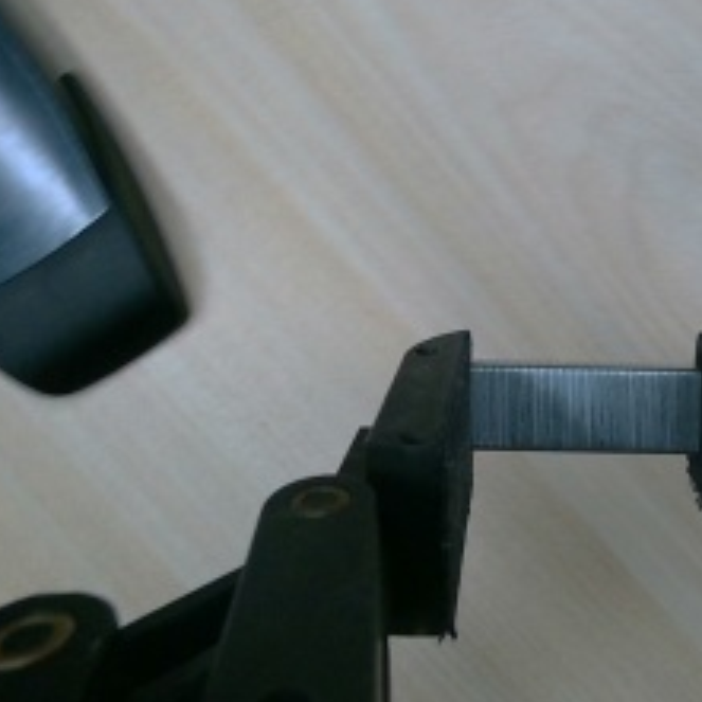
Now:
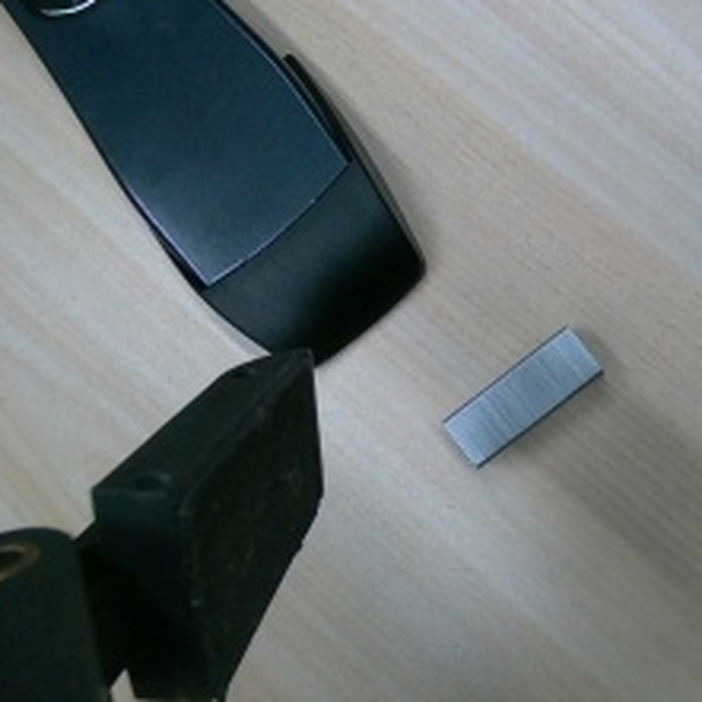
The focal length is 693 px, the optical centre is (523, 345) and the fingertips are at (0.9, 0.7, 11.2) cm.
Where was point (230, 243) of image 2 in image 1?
out of view
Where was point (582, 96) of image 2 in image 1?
[363, 167]
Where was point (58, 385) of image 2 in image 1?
out of view
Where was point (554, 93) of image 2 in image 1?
[337, 159]
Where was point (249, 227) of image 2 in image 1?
out of view
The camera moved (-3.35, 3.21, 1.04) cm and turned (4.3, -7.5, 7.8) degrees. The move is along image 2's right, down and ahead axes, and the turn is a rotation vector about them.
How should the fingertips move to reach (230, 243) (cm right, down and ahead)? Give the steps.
In image 1: out of view, so can't triangulate
Depth by eye ≈ 15.1 cm
Right of the camera = (x - centre x) × depth / focal length = (230 - 523) × 15.1 / 693 = -6.4 cm
Down from the camera = (y - centre y) × depth / focal length = (243 - 345) × 15.1 / 693 = -2.2 cm
From the fingertips = (right, down, depth) - fingertips = (-6.4, -2.2, 15.1) - (0.9, 0.7, 11.2) = (-7.3, -2.9, 3.9) cm
Between the fingers? no
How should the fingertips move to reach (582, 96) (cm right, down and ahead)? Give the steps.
In image 1: (363, 167)
Lens distortion: small
Corrected for the turn = (363, 167) rotated by (-4.3, 7.5, -7.8) degrees = (440, 241)
Parallax in y = 241 - 96 = 145 px
Pixels from centre = 241 - 345 = -104 px
Depth = (focal length × move down - pixels from centre × move ahead) / parallax = (693 × 3.21 - (-104) × 1.04) / 145 = (2224.53 - (-108.16)) / 145 = 2332.69 / 145 = 16.1 cm
Right of the camera = (x - centre x) × depth / focal length = (582 - 523) × 16.1 / 693 = 1.4 cm
Down from the camera = (y - centre y) × depth / focal length = (96 - 345) × 16.1 / 693 = -5.8 cm
From the fingertips = (right, down, depth) - fingertips = (1.4, -5.8, 16.1) - (0.9, 0.7, 11.2) = (0.5, -6.5, 4.9) cm
Between the fingers? no
